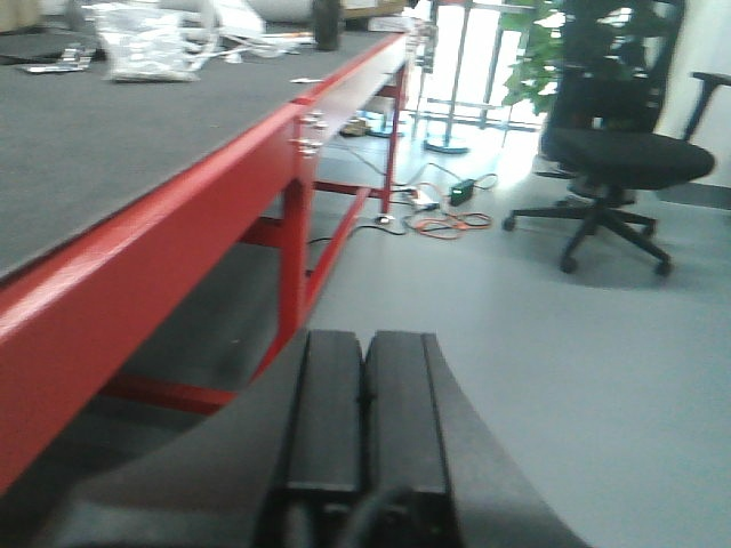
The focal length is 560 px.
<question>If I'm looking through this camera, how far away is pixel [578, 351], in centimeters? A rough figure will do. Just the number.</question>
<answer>163</answer>
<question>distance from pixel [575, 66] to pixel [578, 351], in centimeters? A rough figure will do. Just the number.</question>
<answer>99</answer>
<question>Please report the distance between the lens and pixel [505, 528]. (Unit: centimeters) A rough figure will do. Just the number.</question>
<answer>7</answer>
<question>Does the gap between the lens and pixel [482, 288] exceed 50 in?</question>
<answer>Yep</answer>
